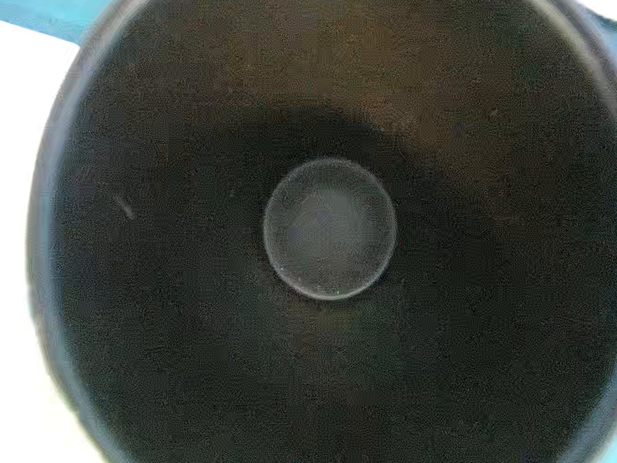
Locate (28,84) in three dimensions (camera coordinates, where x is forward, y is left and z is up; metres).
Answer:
(0.150, 0.132, 0.065)

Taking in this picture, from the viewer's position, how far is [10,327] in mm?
177

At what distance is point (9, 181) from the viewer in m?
0.161

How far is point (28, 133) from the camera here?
0.155 meters

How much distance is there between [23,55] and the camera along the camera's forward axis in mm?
147

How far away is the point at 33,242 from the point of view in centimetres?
5.0

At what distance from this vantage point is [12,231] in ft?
0.546

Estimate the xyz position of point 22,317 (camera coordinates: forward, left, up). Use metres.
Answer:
(0.176, 0.153, -0.043)

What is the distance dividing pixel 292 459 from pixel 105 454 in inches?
1.33

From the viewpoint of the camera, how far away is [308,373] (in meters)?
0.089

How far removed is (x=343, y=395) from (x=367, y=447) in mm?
16

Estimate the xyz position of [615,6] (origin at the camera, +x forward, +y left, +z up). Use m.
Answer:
(0.121, -0.127, 0.087)

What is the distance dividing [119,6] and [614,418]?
0.306 feet

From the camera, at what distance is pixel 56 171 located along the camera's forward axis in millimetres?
50

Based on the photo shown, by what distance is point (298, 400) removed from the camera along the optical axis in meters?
0.081
